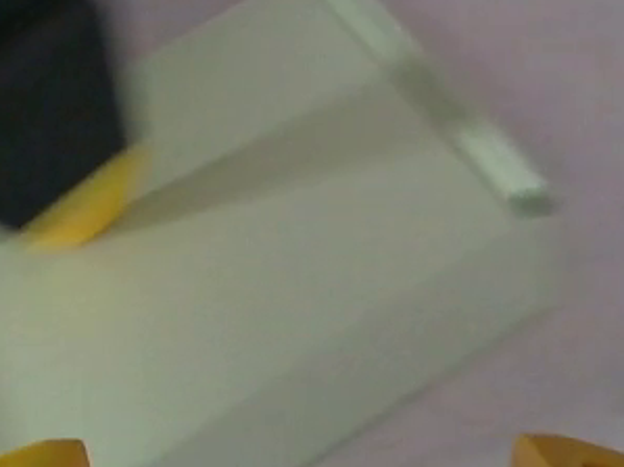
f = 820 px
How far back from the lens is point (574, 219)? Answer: 23.7cm
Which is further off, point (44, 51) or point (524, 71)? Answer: Point (524, 71)
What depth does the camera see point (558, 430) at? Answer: 21.5cm
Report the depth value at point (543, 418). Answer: 21.6cm
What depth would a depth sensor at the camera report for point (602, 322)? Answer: 22.4cm
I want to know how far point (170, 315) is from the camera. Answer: 20.0cm
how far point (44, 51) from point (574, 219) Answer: 15.6cm
